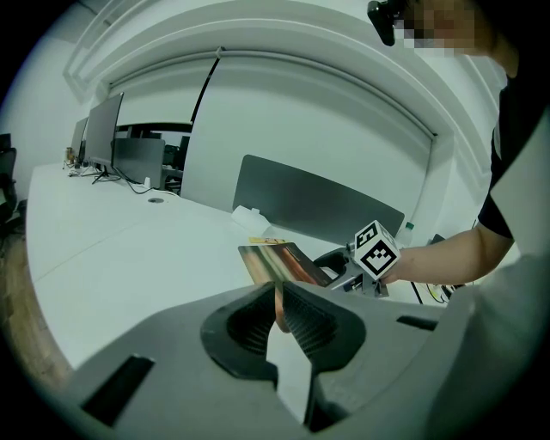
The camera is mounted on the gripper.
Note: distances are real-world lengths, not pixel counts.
If I drew a straight line from the spot at (224, 175) to the spot at (279, 338), how long would it be? About 81.5 cm
If I drew a straight line from the spot at (393, 198) to the spot at (253, 143), how long would it be? About 100.7 cm
If I drew a straight line from the spot at (289, 223) to the spot at (219, 277), how long would it be? About 36.3 cm
Checking: how far is the spot at (219, 277) from my camera right now? About 23.1 cm
Quick one: depth of the spot at (358, 166)? About 69.3 cm
What's the range from the camera to the spot at (253, 143)? About 69.2 cm
Estimate how far from the lens the spot at (393, 198) is. About 73.1 cm
what depth is the spot at (279, 338) at About 15.3 cm
